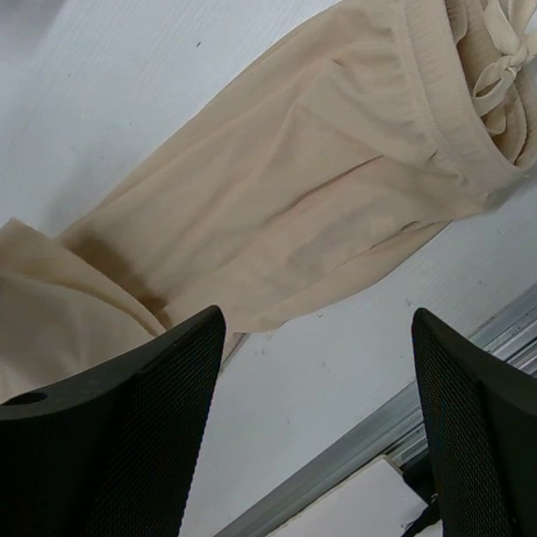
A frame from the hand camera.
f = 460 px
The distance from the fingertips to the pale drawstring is 24.5 centimeters.
